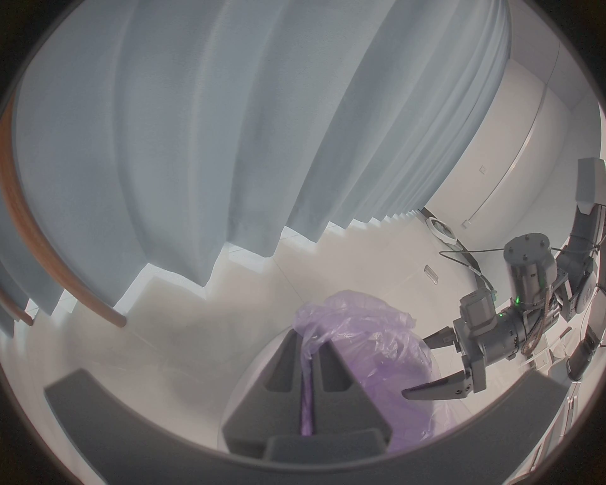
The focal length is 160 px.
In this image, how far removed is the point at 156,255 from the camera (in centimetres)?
26.4

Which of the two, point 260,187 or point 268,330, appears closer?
point 260,187

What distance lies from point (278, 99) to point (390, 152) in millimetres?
426

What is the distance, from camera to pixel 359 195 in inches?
22.47

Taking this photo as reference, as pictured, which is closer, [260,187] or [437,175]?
[260,187]

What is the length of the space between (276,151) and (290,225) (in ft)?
0.963

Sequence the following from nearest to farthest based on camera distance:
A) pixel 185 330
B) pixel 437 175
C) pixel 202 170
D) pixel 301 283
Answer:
pixel 202 170, pixel 185 330, pixel 301 283, pixel 437 175

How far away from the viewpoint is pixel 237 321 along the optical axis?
32.2 cm

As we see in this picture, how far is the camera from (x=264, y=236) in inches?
14.69

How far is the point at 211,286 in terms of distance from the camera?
13.69 inches

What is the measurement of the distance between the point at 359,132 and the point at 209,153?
318 millimetres

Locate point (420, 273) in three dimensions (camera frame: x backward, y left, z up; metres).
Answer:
(-0.753, -0.629, -0.163)

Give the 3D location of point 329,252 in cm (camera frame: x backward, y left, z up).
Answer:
(-60.7, -10.0, -3.4)

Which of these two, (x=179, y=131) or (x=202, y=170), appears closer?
(x=179, y=131)

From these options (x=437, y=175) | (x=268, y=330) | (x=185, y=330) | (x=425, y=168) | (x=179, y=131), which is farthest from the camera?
(x=437, y=175)

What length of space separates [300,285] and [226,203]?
29.3 centimetres

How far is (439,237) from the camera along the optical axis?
1.397m

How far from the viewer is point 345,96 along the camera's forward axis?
0.888 ft

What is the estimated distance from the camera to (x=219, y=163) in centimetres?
20.7

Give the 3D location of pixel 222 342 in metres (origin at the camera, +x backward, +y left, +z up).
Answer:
(-0.277, 0.163, -0.200)

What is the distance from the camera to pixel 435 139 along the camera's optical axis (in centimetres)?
56.6

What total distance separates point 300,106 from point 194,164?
0.165 meters

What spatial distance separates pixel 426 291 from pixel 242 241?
0.823 metres
